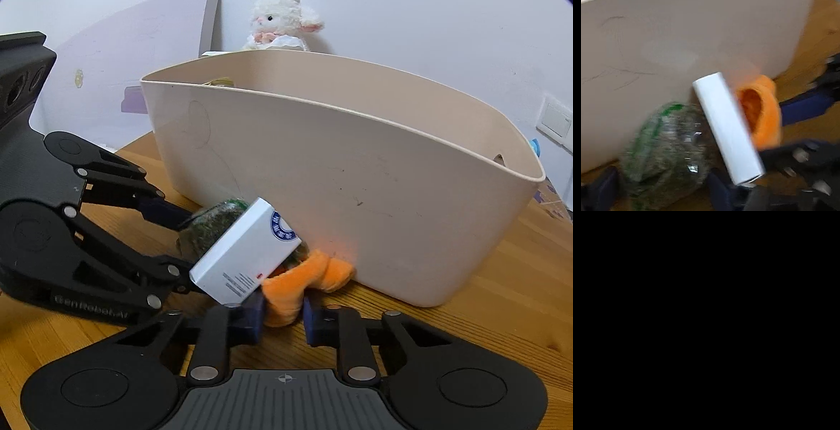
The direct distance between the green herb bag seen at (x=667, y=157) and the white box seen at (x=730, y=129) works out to 3.6 centimeters.
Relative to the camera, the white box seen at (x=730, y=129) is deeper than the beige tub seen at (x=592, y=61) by 4.5 centimeters.
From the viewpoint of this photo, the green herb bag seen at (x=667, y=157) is 13.3 centimeters away.
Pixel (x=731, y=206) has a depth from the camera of 10.2 centimeters.
